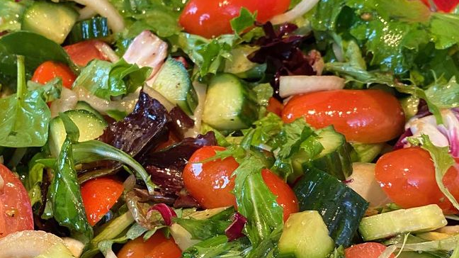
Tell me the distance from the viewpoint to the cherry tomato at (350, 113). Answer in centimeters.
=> 29.5
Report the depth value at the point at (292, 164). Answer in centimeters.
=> 27.6
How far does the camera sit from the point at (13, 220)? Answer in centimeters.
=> 26.9
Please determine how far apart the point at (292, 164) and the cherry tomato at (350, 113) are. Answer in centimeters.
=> 3.3
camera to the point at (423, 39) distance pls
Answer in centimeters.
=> 30.4
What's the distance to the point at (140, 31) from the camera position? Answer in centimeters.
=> 31.8
